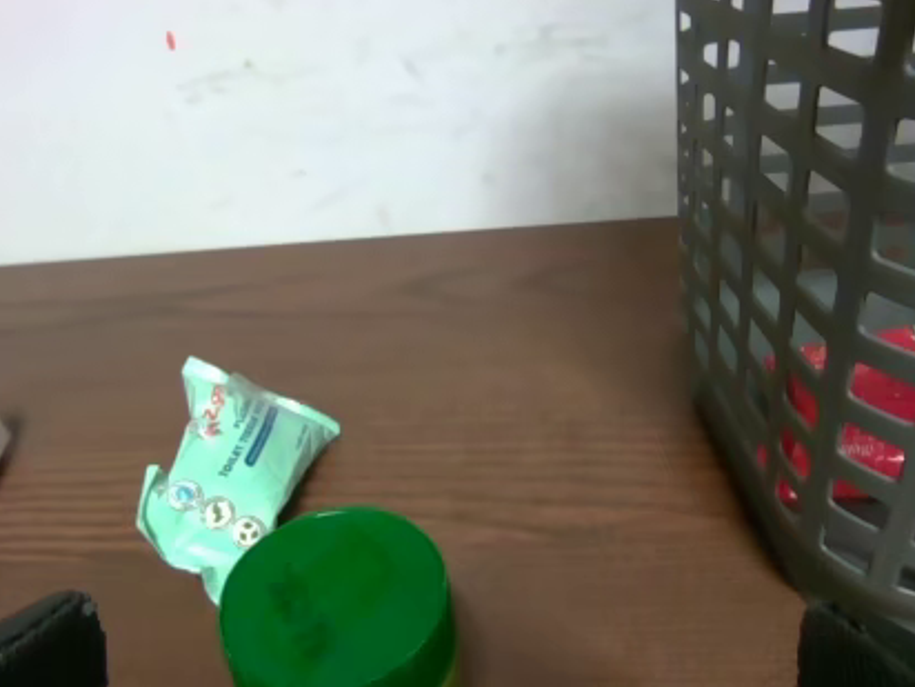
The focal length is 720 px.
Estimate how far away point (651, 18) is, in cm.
52.4
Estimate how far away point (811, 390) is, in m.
0.231
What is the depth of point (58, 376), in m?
0.471
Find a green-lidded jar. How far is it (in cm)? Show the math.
Location: (336, 603)
Edges: (226, 661), (456, 637)
Size in pixels = sqrt((456 - 226)^2 + (661 - 637)^2) = 231 px
Real size: about 6.3 cm
Depth = focal length * real size / size in pixels = 720 * 6.3 / 231 = 19.6 cm
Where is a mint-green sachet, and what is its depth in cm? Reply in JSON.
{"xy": [256, 436], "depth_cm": 33.7}
